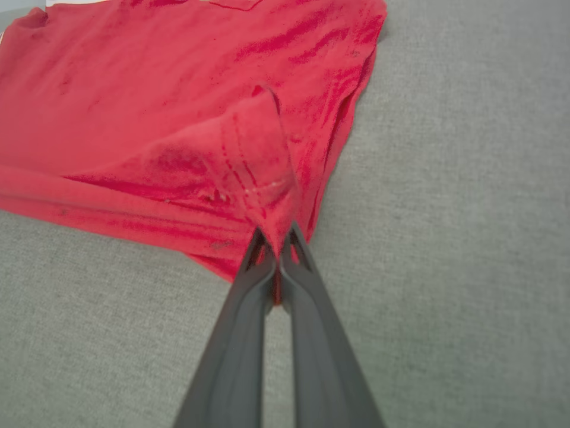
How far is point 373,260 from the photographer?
0.487 feet

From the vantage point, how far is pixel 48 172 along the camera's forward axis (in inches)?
7.84

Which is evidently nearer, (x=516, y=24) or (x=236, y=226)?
(x=236, y=226)

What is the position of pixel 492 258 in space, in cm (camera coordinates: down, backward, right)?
(2.2, -14.2, 10.1)

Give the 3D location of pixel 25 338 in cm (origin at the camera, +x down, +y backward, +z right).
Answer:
(7.5, -16.2, -15.6)

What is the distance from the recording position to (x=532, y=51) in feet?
0.64

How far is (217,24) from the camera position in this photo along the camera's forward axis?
0.24 meters

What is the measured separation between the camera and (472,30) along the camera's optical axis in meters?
0.21

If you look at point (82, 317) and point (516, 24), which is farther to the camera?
point (516, 24)

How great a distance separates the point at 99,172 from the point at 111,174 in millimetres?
10

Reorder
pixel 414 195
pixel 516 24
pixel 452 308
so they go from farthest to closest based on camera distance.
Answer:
pixel 516 24
pixel 414 195
pixel 452 308

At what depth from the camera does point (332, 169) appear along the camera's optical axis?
0.17 meters

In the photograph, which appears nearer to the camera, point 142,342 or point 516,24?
point 142,342

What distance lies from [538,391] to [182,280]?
6.79 inches

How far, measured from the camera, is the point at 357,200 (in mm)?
161

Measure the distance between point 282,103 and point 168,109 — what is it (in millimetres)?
86

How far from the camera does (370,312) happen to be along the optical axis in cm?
14.0

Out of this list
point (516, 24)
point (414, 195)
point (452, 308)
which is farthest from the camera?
point (516, 24)

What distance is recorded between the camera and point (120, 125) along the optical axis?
0.21 meters

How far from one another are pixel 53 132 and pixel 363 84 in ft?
0.79

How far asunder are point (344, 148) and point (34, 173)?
0.21m

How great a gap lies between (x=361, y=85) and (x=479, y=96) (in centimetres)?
7.3

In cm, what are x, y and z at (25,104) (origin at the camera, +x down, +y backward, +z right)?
(-9.9, -24.4, -23.5)
